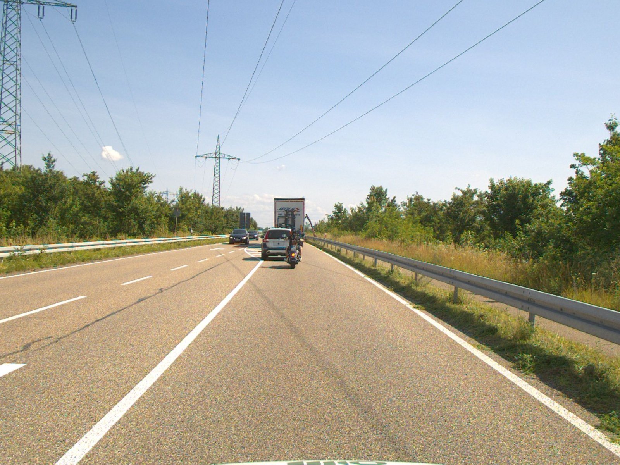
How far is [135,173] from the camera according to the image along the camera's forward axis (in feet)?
174

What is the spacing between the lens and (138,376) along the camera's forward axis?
647 centimetres

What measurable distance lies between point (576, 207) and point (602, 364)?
1256cm

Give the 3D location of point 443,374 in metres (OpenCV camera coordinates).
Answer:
(1.46, 1.48, 6.87)

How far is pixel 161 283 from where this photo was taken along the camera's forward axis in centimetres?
1744

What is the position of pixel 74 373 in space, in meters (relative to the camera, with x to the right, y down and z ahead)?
(-2.43, 1.38, 6.42)

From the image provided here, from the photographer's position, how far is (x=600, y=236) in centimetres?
1634

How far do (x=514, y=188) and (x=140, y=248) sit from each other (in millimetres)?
24852

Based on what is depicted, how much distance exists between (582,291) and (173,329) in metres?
9.57

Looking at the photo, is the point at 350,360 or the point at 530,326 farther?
the point at 530,326

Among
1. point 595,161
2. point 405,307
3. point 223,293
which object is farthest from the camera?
point 595,161

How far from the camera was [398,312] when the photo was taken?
467 inches

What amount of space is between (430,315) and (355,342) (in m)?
3.30

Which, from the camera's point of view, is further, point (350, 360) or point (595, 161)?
point (595, 161)

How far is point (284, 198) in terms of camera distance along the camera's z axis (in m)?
52.5

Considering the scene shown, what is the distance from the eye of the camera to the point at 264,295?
47.8ft

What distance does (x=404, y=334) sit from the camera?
931 cm

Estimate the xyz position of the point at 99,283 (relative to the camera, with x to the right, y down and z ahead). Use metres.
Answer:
(-5.74, 1.31, 16.97)

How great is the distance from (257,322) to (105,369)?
12.5 ft

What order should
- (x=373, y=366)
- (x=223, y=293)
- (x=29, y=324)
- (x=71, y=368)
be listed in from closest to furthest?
(x=71, y=368) → (x=373, y=366) → (x=29, y=324) → (x=223, y=293)

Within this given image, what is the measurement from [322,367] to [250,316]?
4.13 m

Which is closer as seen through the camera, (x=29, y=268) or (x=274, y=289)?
(x=274, y=289)

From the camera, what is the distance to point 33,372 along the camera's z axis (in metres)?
6.51
